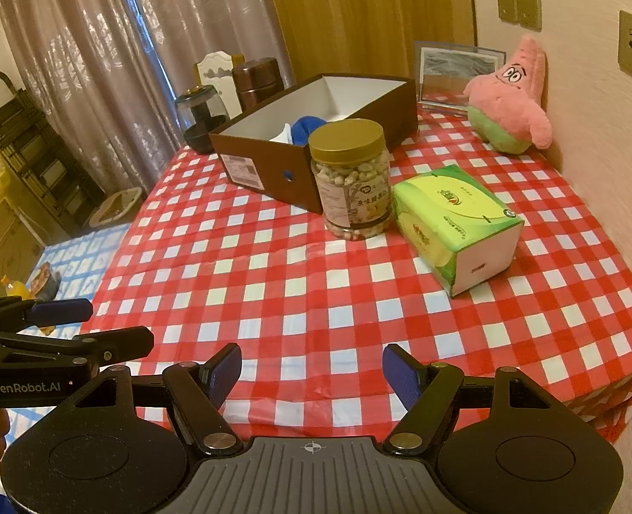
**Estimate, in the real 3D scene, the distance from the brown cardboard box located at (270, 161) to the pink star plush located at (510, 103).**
They're about 42.2 centimeters apart.

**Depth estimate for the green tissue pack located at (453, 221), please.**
Depth: 29.4 centimeters.

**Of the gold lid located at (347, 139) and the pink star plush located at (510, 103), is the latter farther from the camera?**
Yep

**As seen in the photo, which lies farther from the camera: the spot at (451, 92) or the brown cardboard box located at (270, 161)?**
The farther one is the spot at (451, 92).

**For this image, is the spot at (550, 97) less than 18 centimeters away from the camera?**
Nope

